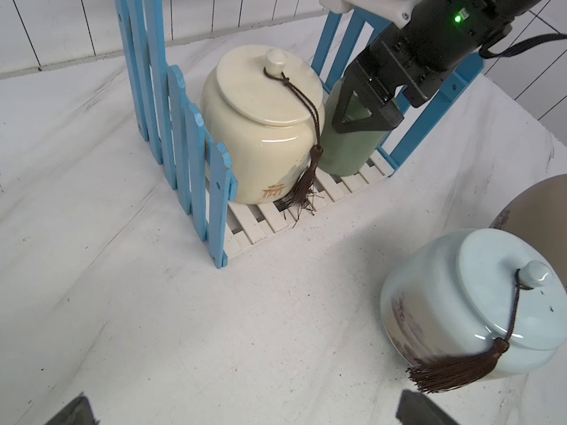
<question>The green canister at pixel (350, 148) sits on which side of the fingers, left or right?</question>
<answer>right</answer>
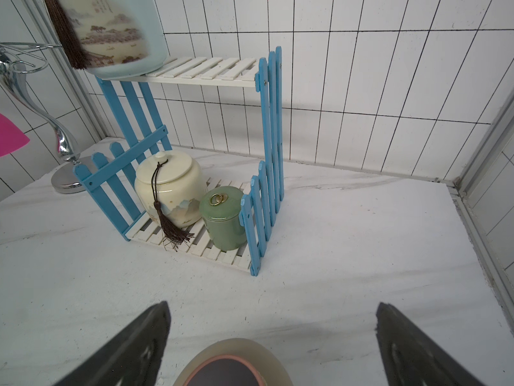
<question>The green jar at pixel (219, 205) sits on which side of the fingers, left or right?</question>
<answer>left</answer>
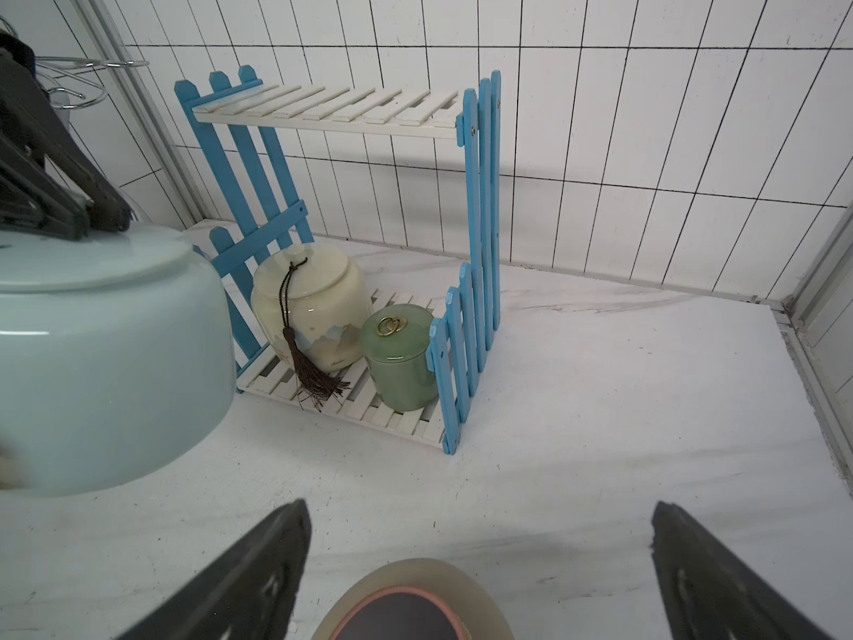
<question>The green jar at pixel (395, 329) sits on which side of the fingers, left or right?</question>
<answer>left</answer>
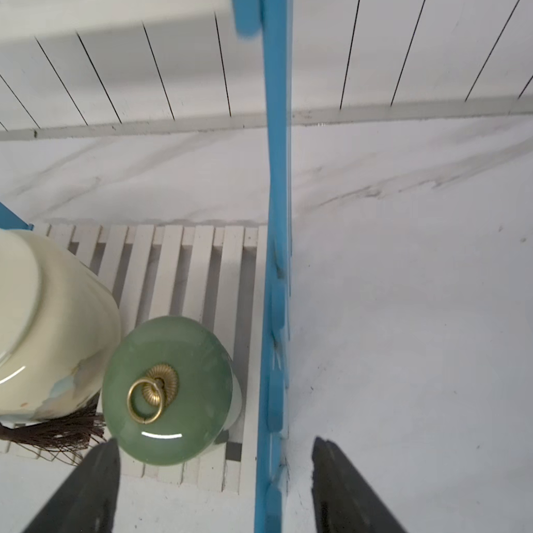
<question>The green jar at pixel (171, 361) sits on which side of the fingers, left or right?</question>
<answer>left</answer>
